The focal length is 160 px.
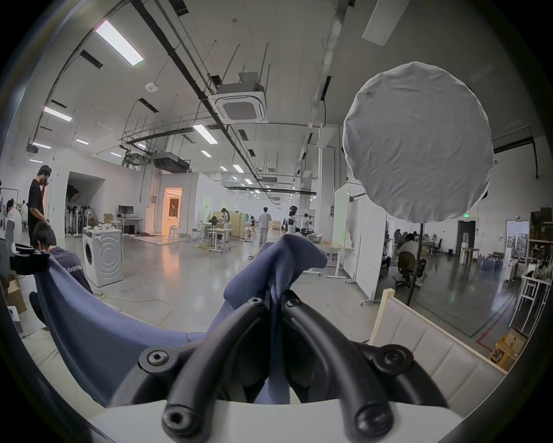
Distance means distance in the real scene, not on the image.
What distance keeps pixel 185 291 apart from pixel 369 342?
106.11 inches

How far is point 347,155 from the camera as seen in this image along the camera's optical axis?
772 mm

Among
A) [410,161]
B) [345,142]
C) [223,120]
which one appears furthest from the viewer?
[223,120]

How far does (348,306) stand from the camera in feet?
7.564

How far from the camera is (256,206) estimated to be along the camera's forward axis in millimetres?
6393

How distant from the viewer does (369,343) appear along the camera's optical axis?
69.9cm

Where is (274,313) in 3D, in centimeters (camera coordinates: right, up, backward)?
(-0.2, -5.6, -9.0)

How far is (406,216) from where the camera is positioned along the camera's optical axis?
0.734 meters

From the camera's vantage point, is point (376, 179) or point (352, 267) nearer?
point (376, 179)

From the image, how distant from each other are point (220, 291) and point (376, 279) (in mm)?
2576

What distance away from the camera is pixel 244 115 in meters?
2.690

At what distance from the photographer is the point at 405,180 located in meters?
0.638

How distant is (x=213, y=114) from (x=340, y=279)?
15.915ft

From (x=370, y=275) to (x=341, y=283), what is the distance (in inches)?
40.30

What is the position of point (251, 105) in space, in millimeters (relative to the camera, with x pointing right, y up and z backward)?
(-440, 2025, -2357)

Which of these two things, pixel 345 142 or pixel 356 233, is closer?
pixel 345 142

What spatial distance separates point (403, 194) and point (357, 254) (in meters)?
2.703

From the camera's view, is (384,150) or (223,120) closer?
(384,150)

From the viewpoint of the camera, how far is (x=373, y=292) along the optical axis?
6.948 feet

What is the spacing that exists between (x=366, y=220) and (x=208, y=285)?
3.174 m

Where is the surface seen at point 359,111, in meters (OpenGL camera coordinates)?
(0.377, 0.502, -0.573)

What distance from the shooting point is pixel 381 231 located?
7.104 feet

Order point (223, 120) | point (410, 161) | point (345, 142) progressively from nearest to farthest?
point (410, 161), point (345, 142), point (223, 120)
